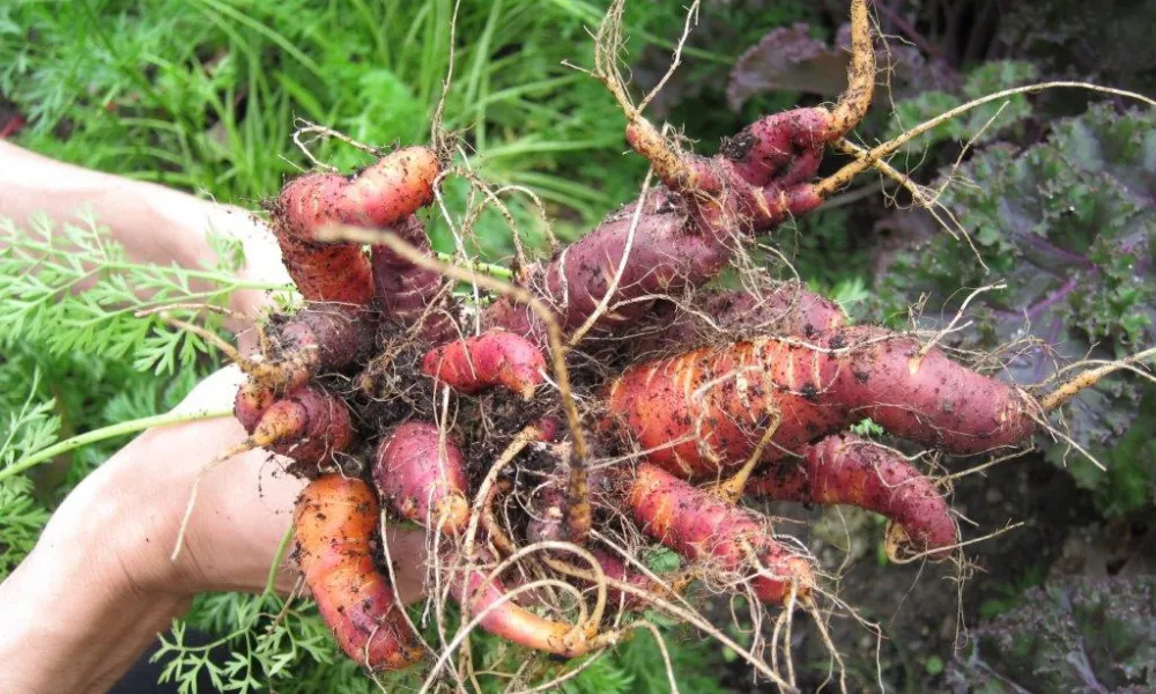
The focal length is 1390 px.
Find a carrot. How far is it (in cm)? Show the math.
Position in the image: (810, 399)
Endpoints: (609, 406), (1025, 396)
Size in pixels = sqrt((1025 - 609)^2 + (406 - 396)^2) = 416 px
True size: about 13.0 cm
Depth = focal length * true size / size in pixels = 1390 * 13.0 / 416 = 43.4 cm
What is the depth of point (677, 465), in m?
0.462
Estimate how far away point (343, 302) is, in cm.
46.9
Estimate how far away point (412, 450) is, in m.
0.439
